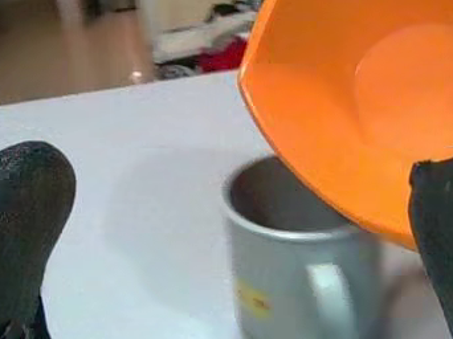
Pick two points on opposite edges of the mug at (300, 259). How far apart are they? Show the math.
Actual span: about 7.6 cm
Edges: (232, 267), (384, 250)
Span in the image = sqrt((384 - 232)^2 + (267 - 250)^2) = 153 px
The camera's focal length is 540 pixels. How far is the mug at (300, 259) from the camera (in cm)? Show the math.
Distance from the camera = focal length * actual span / span in the image = 540 * 7.6 / 153 = 26.8 cm
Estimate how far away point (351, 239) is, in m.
0.247
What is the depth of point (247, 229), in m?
0.256
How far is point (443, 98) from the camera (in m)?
0.266
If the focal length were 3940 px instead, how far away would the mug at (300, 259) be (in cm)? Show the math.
Distance from the camera = focal length * actual span / span in the image = 3940 * 7.6 / 153 = 195.7 cm
